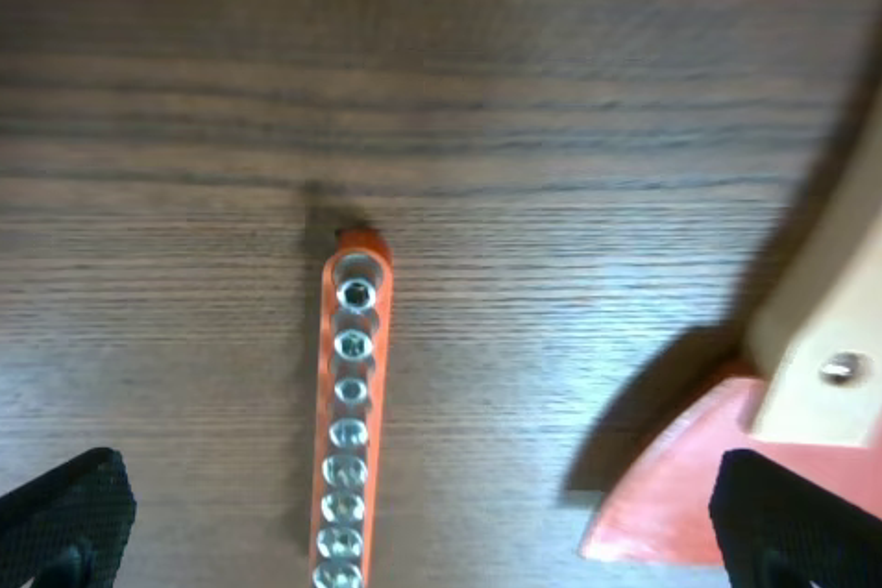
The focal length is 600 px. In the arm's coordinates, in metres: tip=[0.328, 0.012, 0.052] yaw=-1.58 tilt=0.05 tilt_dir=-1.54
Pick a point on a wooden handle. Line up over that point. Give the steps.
Wooden handle: at (836, 335)
Where the gripper would land: (406, 295)
Error right in the image ≈ 0.104 m
Error up in the image ≈ -0.005 m
Image right, in the arm's axes = (cos(yaw), sin(yaw)) = (cos(-1.58), sin(-1.58)) = (-0.009, -1.000)
Image up, in the arm's axes = (-sin(yaw), cos(yaw)) = (1.000, -0.009)
Move = error right * image right + error up * image up = 0.104 * (-0.009, -1.000) + (-0.005) * (1.000, -0.009) = (-0.006, -0.104) m
Goal = tip + move = (0.328, 0.012) + (-0.006, -0.104) = (0.322, -0.092) m
Distance to move = sqrt((-0.006)^2 + (-0.104)^2) = 0.104 m
Lined up already (within 0.02 m)? 0.104 >= 0.02, so no
